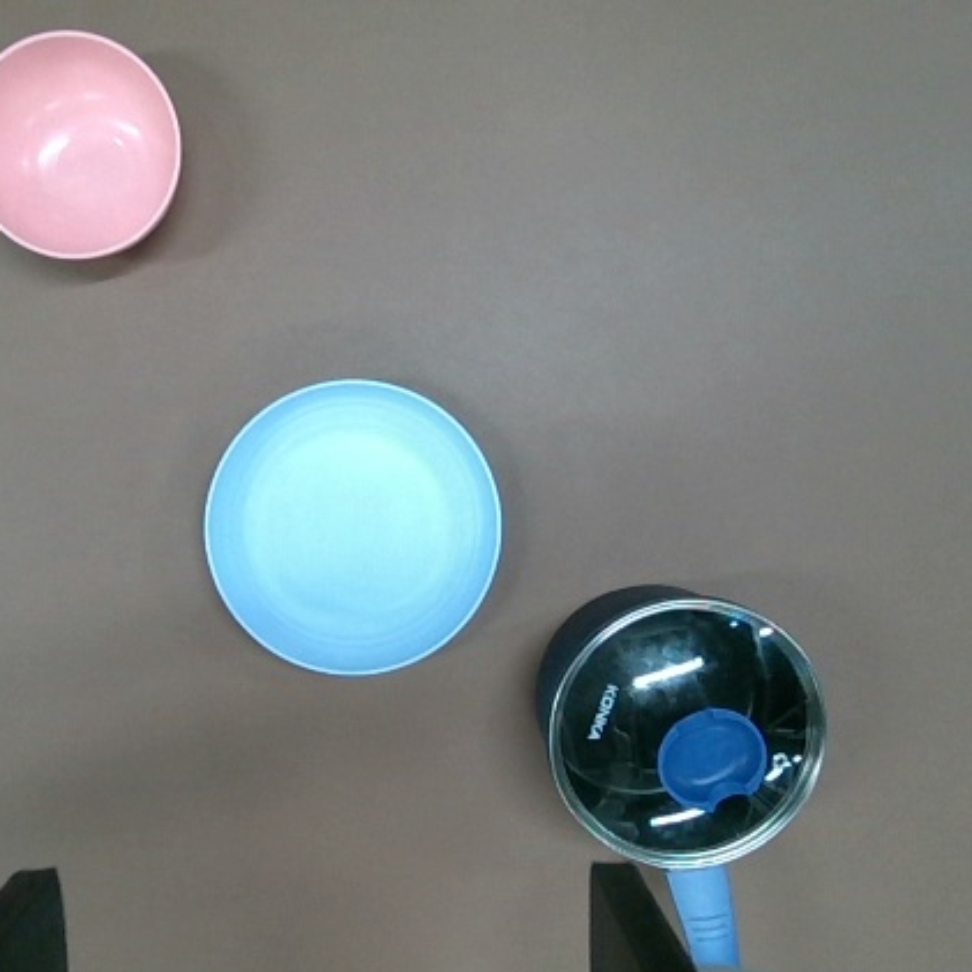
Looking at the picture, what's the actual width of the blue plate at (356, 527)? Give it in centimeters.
~20.0 centimeters
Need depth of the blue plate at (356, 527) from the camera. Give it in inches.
~24.4 inches
